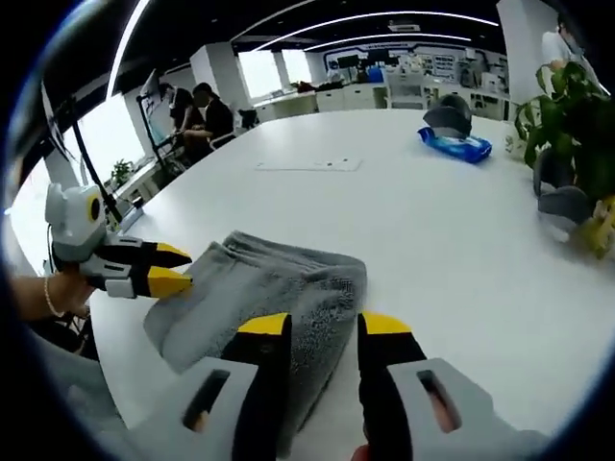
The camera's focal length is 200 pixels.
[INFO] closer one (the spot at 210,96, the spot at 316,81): the spot at 210,96
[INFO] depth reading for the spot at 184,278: 0.18 m
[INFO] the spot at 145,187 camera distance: 2.06 m
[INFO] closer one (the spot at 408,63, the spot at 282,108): the spot at 282,108
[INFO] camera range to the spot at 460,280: 0.16 m
